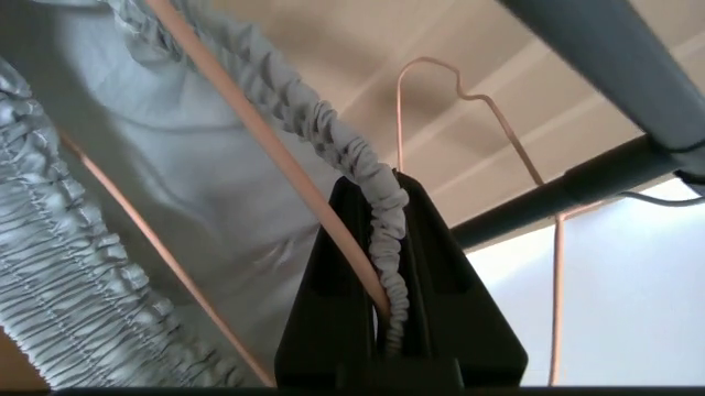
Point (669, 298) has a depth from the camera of 72.7 centimeters.
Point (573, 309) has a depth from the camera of 87.3 centimeters.
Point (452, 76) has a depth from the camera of 47.0 centimeters.
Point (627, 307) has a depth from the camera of 78.7 centimeters.
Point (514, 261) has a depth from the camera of 99.8 centimeters.
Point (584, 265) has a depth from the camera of 86.3 centimeters.
